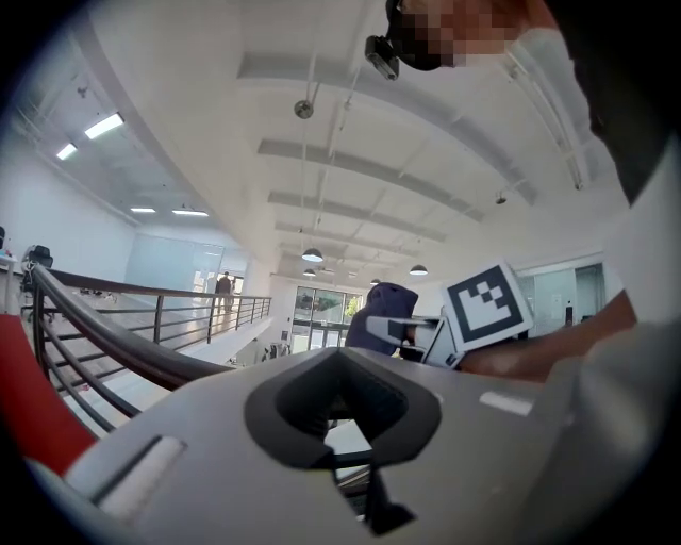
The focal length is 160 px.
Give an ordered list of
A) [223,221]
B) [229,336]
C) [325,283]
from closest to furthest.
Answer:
[223,221]
[229,336]
[325,283]

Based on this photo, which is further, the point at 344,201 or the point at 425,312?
the point at 425,312

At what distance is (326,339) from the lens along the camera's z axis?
5.883 m

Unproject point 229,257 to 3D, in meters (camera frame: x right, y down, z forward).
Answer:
(-2.908, -0.422, 3.883)

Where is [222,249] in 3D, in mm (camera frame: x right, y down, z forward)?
(-2947, -597, 3648)

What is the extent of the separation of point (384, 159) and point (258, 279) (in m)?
4.025

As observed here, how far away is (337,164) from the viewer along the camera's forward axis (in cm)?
215.4

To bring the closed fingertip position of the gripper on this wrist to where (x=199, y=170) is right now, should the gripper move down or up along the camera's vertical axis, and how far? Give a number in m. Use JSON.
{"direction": "up", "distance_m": 0.986}

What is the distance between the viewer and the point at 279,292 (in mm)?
5811

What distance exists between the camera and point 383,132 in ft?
5.242

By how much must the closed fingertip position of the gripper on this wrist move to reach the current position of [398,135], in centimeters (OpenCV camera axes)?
(76.7, -178.3, 149.0)

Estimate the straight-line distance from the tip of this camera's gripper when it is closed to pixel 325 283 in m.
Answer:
5.924

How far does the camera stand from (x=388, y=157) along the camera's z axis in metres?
1.972

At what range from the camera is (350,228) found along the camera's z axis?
4101 millimetres

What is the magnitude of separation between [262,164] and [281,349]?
5.706m

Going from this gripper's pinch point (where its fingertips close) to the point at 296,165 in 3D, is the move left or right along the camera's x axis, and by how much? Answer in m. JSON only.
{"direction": "left", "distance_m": 0.671}

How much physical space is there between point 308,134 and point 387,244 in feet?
11.880

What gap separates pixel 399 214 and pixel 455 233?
1.601 meters

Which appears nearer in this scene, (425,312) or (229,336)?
(229,336)

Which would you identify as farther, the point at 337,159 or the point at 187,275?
the point at 187,275

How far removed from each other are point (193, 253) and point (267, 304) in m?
2.941

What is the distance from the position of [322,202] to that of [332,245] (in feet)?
6.768

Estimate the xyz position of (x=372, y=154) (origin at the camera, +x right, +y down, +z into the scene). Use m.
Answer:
(0.515, -1.689, 1.982)

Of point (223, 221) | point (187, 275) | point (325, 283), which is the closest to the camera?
point (223, 221)

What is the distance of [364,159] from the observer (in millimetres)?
2090

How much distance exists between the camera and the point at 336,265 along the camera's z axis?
605.9 centimetres

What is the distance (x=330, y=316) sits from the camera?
6036mm
